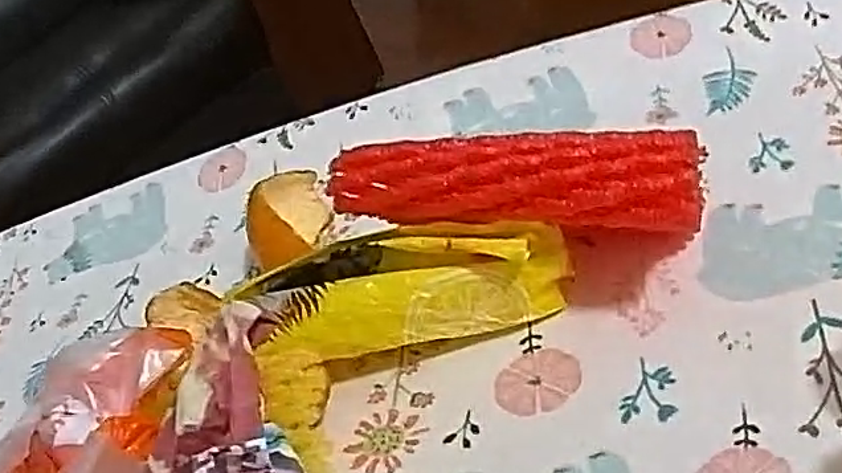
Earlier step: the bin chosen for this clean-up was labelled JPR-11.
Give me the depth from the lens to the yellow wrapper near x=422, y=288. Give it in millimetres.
208
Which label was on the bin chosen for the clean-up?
JPR-11
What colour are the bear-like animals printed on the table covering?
Pale blue-grey
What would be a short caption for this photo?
Scraps and packaging on a patterned tabletop
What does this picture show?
Several pieces of rubbish, including crumpled wrappers, bits of peel and a netted foam tube, lie on a surface printed with animals and plants.
